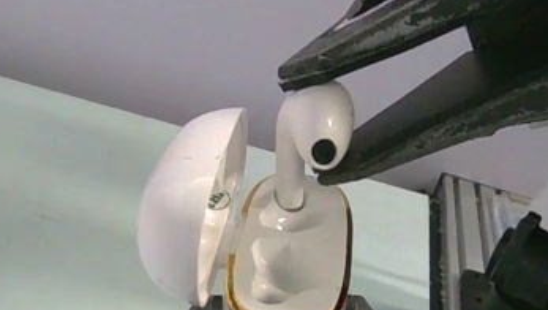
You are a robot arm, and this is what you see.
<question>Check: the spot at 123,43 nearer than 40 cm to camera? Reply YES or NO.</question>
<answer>NO</answer>
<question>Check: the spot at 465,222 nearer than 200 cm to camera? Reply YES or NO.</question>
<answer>YES</answer>
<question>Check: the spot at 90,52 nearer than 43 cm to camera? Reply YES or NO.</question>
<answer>NO</answer>
